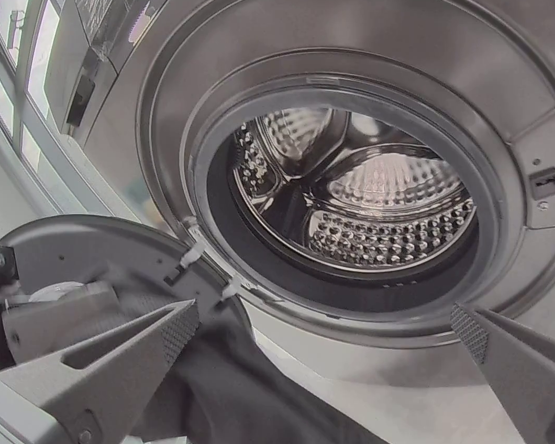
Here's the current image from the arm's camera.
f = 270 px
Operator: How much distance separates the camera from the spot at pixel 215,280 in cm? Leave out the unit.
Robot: 39
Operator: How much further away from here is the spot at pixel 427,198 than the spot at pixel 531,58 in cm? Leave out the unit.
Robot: 41
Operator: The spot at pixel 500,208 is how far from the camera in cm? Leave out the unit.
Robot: 16
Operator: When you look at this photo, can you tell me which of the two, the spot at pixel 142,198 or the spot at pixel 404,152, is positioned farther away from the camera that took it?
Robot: spot at pixel 404,152
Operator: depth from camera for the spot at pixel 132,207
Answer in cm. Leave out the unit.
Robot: 41
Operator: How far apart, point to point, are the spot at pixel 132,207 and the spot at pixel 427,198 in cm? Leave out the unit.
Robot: 54
